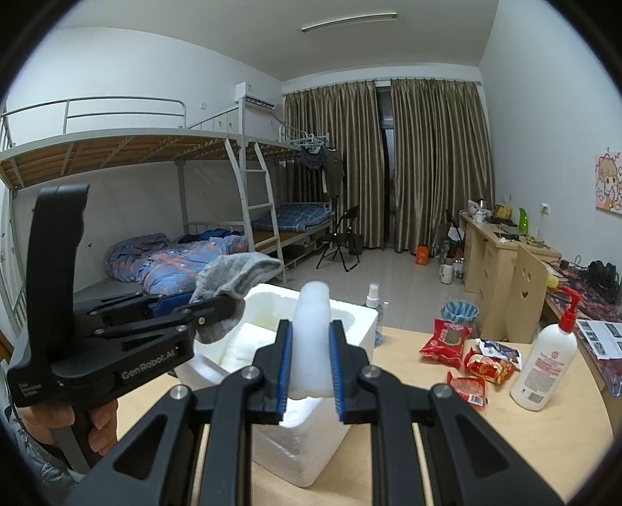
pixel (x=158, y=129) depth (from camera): 104 cm
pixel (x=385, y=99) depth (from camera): 292 cm
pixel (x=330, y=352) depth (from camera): 11 cm
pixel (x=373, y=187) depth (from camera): 337 cm
